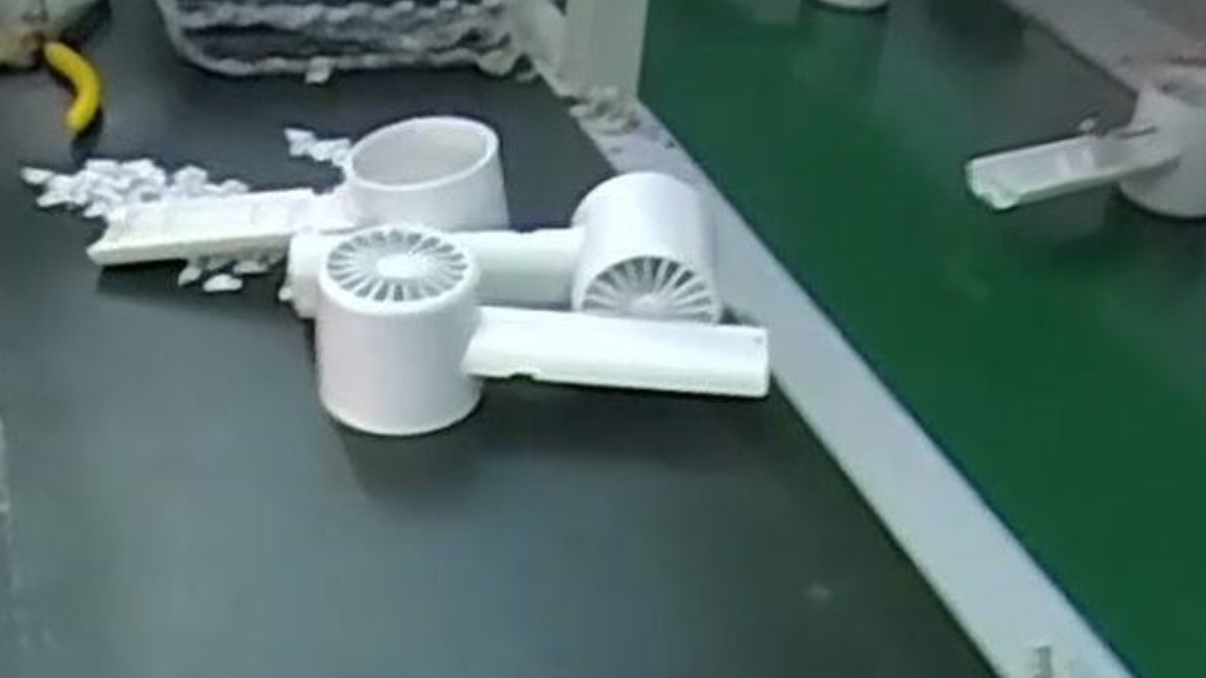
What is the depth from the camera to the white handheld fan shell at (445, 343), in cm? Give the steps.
Opposite edges: (315, 357), (765, 332)
Physical size across the line of sight ≈ 16.2 cm
Size in pixels = sqrt((765 - 315)^2 + (357 - 332)^2) = 451 px
Focal length ≈ 1510 px
Distance = focal length * physical size / size in pixels = 1510 * 16.2 / 451 = 54.2 cm
